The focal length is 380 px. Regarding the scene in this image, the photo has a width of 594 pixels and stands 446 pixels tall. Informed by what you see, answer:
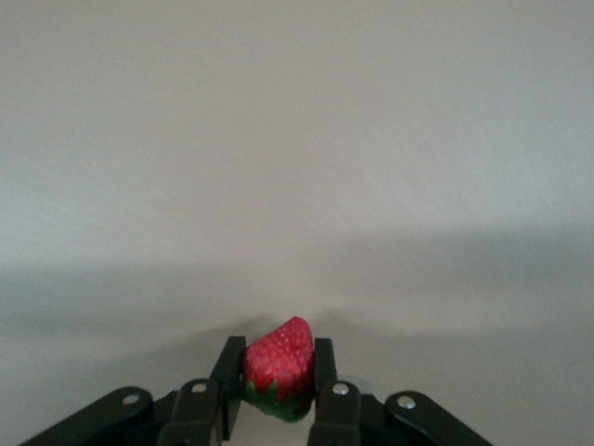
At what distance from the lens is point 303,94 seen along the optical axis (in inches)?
7.76

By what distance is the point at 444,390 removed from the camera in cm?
19.2

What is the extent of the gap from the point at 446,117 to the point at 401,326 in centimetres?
11.2

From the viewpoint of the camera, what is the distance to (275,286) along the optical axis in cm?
19.2

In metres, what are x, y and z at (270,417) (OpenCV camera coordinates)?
(-0.013, 0.098, 0.188)

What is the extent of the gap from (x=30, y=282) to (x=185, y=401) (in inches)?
5.01

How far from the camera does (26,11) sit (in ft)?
0.635

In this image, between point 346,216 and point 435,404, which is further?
point 346,216

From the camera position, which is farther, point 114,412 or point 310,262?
point 310,262

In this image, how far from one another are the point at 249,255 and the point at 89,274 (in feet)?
0.262

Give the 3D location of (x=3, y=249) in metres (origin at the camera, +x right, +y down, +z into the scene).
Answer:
(-0.145, 0.013, 0.187)

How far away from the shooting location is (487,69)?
0.662 feet

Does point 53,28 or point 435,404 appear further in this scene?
point 53,28

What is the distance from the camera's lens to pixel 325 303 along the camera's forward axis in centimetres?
19.2

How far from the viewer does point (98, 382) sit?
7.32 inches

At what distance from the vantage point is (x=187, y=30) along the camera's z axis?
0.196 metres

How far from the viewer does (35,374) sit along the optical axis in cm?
18.5

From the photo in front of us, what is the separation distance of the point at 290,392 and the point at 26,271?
146 millimetres

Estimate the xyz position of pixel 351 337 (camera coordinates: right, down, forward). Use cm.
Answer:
(2.8, 5.9, 19.2)

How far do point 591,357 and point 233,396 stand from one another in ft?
0.624

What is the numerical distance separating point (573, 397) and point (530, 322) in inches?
1.82
